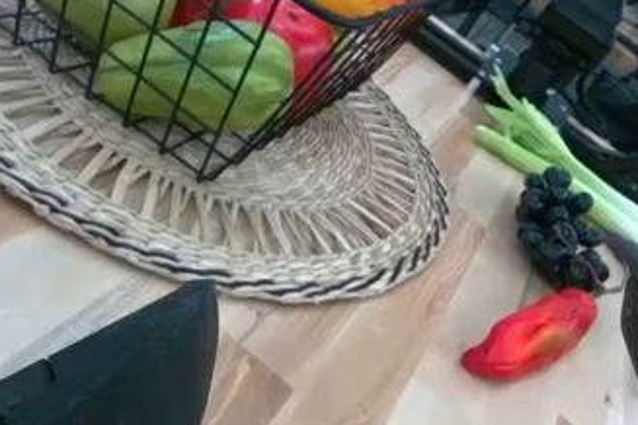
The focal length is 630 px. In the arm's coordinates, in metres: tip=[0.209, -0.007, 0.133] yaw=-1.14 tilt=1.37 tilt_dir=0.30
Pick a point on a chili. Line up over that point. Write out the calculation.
Chili: pixel (533, 336)
Spot straight below the gripper: below the image
Error right in the image ≈ 0.175 m
Error up in the image ≈ 0.176 m
Image right, in the arm's axes = (cos(yaw), sin(yaw)) = (cos(-1.14), sin(-1.14)) = (0.418, -0.909)
Image up, in the arm's axes = (-sin(yaw), cos(yaw)) = (0.909, 0.418)
Move = error right · image right + error up · image up = 0.175 · (0.418, -0.909) + 0.176 · (0.909, 0.418) = (0.233, -0.086) m
Goal = tip + move = (0.209, -0.007) + (0.233, -0.086) = (0.442, -0.093) m
Length of the move = √(0.233² + (-0.086)²) = 0.248 m
Lined up before the move (within 0.02 m)? 0.248 ≥ 0.02, so no
